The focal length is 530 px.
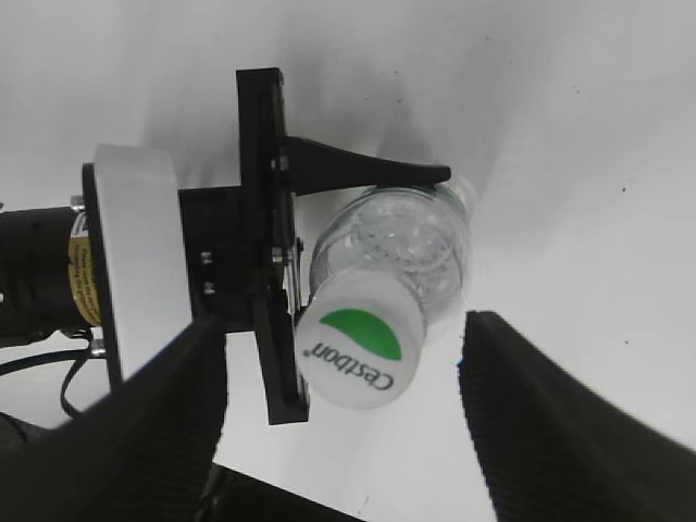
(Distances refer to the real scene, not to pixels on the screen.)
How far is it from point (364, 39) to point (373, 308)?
0.656 ft

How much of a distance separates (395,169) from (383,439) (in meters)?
0.186

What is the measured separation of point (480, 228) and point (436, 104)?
7.1cm

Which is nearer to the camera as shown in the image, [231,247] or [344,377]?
[344,377]

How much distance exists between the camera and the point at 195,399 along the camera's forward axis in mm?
99

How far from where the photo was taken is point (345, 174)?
0.226 metres

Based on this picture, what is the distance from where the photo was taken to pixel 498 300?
0.300 meters

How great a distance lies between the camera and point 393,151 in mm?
296

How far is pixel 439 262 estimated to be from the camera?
0.184 m

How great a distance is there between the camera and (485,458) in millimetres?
106

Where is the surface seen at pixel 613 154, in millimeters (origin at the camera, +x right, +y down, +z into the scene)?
(134, -44, 273)

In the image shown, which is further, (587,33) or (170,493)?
(587,33)

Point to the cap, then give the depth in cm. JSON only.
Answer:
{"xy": [359, 355], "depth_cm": 13.0}

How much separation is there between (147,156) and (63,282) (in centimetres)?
9.3

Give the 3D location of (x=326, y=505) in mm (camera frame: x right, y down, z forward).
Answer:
(-16, 173, 352)

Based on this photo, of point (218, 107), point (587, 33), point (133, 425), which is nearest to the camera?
point (133, 425)

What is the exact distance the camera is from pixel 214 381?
0.111m

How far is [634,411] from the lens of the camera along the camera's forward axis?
29.9 centimetres
